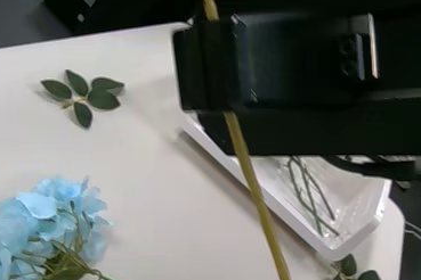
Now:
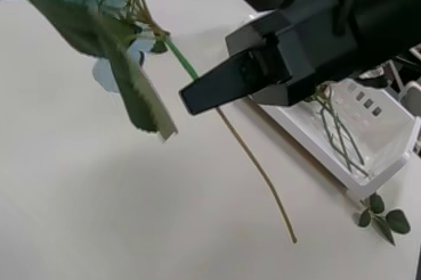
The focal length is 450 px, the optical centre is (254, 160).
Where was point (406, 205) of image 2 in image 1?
[380, 261]
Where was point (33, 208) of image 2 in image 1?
out of view
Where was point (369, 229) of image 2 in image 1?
out of view
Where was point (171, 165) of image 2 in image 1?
[118, 249]
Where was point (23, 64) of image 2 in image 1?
out of view
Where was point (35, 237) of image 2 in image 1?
out of view
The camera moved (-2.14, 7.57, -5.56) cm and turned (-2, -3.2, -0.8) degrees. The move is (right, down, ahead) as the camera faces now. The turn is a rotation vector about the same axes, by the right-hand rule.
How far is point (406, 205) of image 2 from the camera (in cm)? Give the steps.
Match in image 1: (380, 261)
Lens distortion: small
Without the rotation = (380, 261) rotated by (2, 3.2, 0.8) degrees = (405, 248)
Disparity in y = 248 − 205 = 43 px
Pixels from centre = 248 − 160 = 88 px
Depth = (focal length × move down − pixels from centre × move ahead) / disparity = (450 × 7.57 − 88 × (-5.56)) / 43 = (3406.5 − (-489.28)) / 43 = 3895.78 / 43 = 90.6 cm
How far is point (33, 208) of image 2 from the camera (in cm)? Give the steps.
Match in image 1: out of view, so can't triangulate
Depth by eye ≈ 42.7 cm
